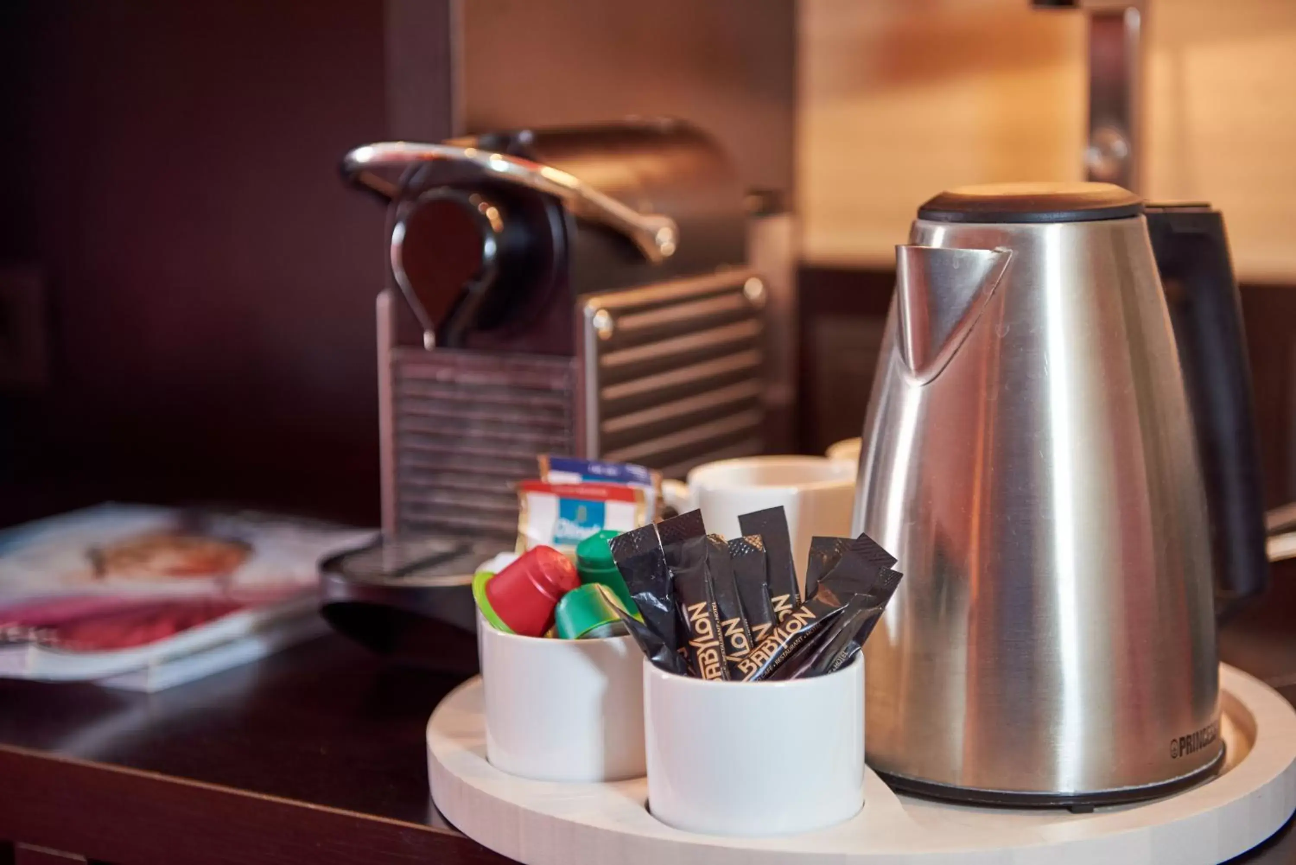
The white ceramic cup at x=756, y=751 length in inches?
Answer: about 3 in
Next: overall length of the kettle lid. Use inches.
Answer: about 3 in
How far is it from the stainless steel electric kettle at x=1056, y=500 over to the red coffee capsule at x=530, y=590 in inches?
Answer: about 7 in
